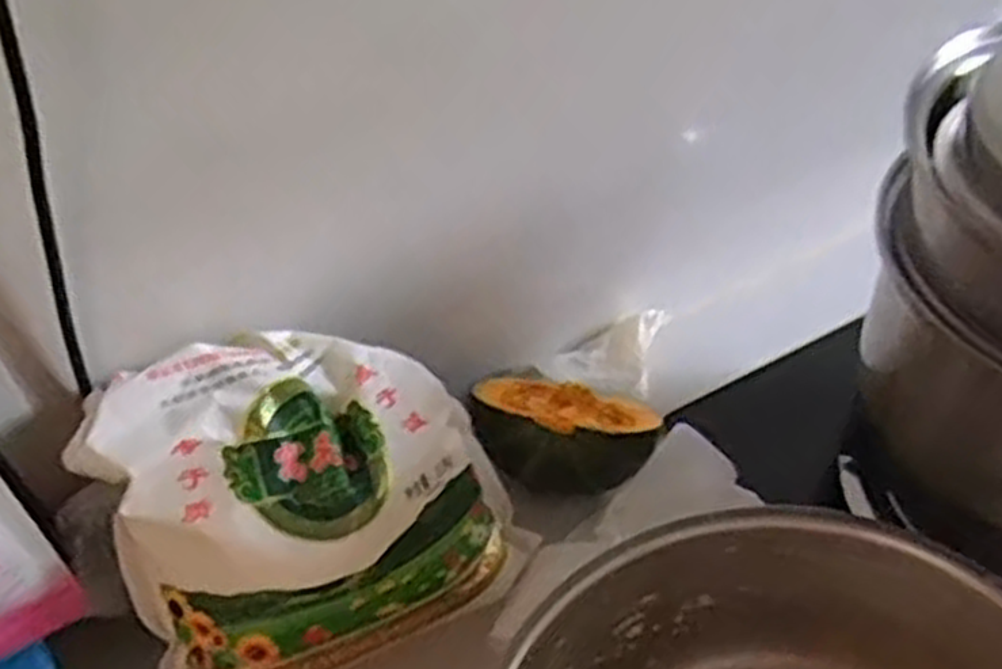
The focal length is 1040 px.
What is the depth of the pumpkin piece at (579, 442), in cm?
66.4
